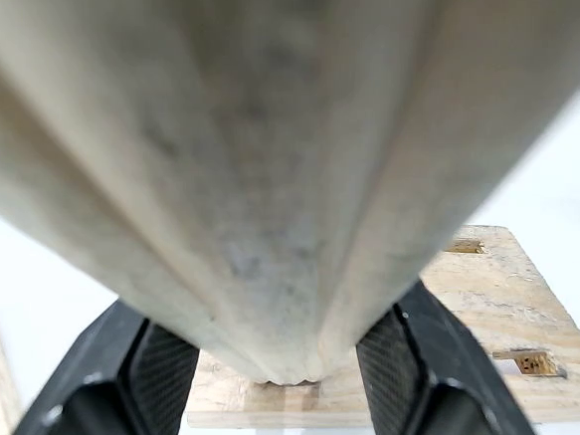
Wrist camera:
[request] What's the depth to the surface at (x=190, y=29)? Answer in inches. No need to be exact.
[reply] Roughly 1 inch.
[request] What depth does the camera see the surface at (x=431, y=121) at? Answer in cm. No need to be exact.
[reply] The surface at (x=431, y=121) sits about 3 centimeters away.
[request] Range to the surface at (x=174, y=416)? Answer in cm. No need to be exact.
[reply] 7 centimeters.
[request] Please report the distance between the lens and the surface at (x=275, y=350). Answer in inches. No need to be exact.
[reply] About 3 inches from the camera.
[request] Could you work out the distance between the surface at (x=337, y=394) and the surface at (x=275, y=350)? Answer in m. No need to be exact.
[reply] Best guess: 0.06 meters.
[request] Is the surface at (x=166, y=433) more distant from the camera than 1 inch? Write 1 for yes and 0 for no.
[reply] 1
